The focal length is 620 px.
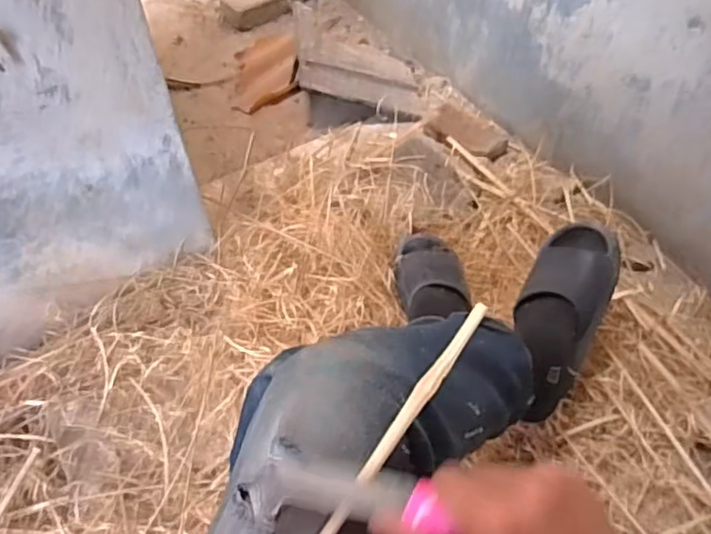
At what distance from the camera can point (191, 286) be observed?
3.523ft

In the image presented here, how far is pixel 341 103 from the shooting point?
54.61 inches

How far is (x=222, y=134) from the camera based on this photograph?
4.571 feet

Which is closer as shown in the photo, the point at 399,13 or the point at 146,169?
the point at 146,169

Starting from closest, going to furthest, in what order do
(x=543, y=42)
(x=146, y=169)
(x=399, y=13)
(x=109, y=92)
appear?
(x=109, y=92), (x=146, y=169), (x=543, y=42), (x=399, y=13)

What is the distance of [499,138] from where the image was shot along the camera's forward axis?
4.281 feet

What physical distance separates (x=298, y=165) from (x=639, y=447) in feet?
2.571

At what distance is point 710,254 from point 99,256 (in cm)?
100.5

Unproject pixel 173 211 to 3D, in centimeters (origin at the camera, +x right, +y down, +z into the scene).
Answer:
(-29.4, -9.0, 100.1)

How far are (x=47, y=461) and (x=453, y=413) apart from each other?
69.7 cm

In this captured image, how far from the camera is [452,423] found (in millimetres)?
480

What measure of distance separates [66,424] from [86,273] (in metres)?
0.237

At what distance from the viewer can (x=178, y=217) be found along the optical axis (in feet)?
3.331

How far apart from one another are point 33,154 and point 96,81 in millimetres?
131

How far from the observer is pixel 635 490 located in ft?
2.852

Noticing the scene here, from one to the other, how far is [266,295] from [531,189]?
54.2 centimetres

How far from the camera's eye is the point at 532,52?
1205mm

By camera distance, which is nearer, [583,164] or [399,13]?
[583,164]

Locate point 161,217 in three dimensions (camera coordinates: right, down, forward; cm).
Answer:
(-31.3, -8.0, 99.9)

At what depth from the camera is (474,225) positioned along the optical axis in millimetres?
1158

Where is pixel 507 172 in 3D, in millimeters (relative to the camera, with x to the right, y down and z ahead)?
(305, -190, 1242)

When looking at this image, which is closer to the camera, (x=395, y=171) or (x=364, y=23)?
(x=395, y=171)

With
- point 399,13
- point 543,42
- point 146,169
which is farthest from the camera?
point 399,13
